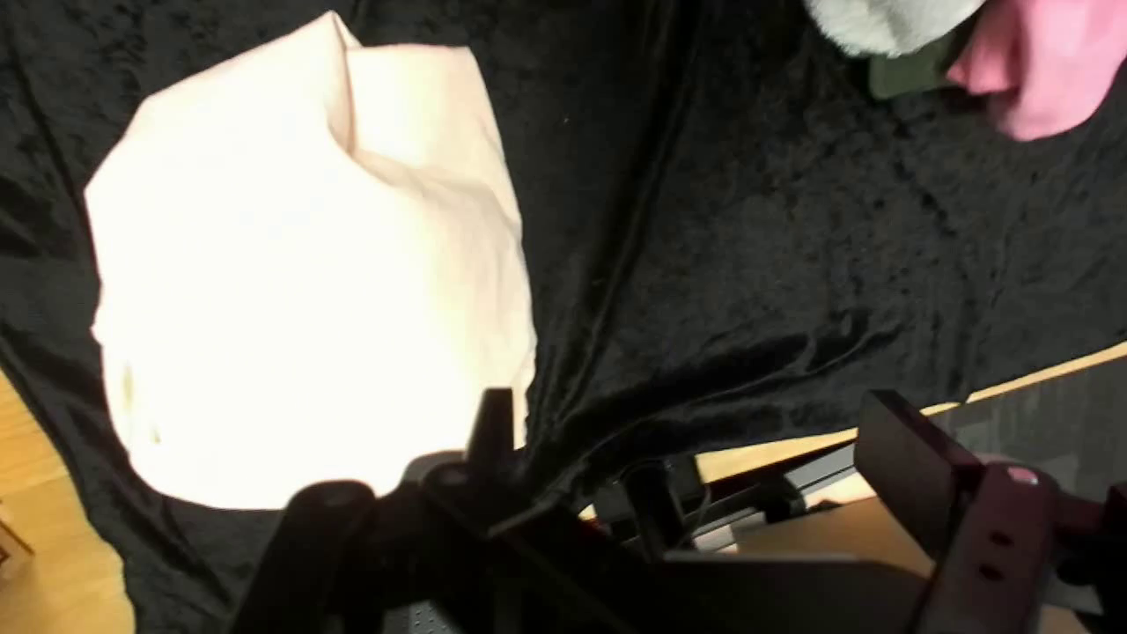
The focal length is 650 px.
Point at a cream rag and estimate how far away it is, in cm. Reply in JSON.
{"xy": [299, 290], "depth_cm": 30.7}
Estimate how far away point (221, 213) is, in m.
0.294
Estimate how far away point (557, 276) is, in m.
0.380
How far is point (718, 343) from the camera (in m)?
0.410
